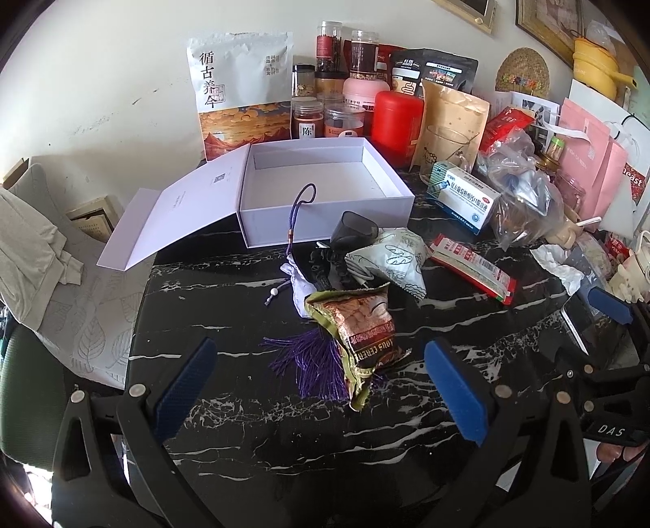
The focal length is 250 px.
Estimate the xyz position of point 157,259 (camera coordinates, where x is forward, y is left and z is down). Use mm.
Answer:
(303, 236, -3)

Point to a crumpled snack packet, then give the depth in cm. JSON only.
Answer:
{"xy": [361, 329], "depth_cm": 18.4}

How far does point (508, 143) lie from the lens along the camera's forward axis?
0.326 meters

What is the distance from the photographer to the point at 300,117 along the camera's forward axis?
0.435 m

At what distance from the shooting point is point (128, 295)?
22.57 inches

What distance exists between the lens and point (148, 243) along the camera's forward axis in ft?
1.028

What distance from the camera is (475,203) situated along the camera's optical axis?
327 mm

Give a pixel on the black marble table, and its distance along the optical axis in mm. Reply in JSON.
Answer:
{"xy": [252, 423], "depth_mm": 178}

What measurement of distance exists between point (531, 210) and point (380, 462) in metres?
0.380

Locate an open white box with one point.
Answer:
(325,195)

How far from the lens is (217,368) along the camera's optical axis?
21.0cm

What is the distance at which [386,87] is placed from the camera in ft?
1.432

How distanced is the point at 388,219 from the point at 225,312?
0.235m

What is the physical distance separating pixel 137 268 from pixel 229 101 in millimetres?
589

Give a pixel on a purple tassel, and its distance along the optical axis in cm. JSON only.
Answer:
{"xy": [308, 361], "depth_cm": 21.8}

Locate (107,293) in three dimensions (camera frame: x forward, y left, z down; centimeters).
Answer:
(55.8, 66.5, 9.9)

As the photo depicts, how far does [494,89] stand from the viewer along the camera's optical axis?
42.4cm

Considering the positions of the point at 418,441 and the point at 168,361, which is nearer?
the point at 418,441

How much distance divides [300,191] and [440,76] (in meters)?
0.387

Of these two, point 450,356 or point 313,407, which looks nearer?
point 450,356

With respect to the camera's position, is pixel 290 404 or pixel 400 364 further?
pixel 400 364
